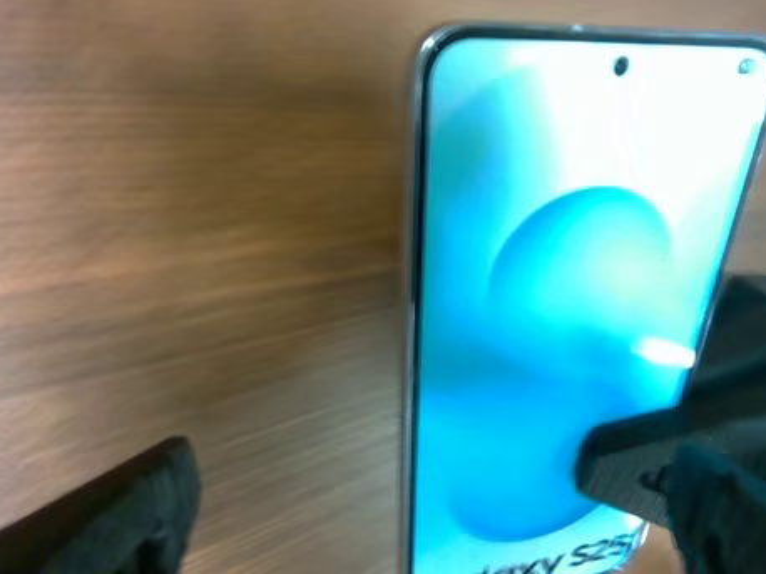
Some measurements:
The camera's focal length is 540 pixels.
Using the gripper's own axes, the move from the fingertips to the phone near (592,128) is 2.6 centimeters to the right, 5.4 centimeters up and 2.1 centimeters forward.
